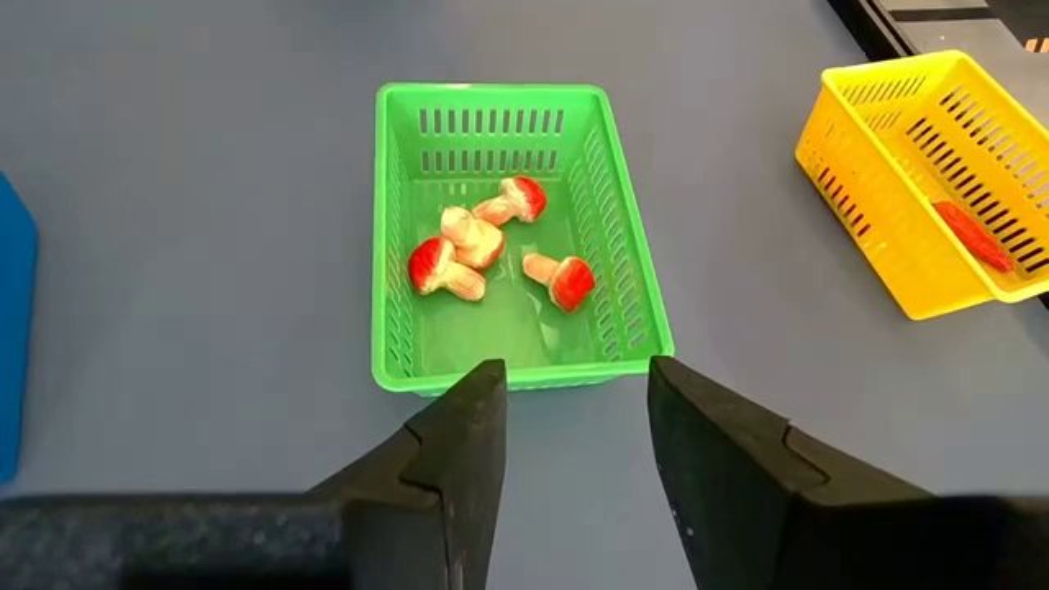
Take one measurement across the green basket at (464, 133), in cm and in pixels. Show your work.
Physical size ≈ 11.3 cm
Edge pixels: (374, 239), (644, 239)
Size in the image = 644 - 374 = 270 px
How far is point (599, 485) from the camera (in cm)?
23.5
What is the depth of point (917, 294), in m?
0.284
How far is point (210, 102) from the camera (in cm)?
30.9
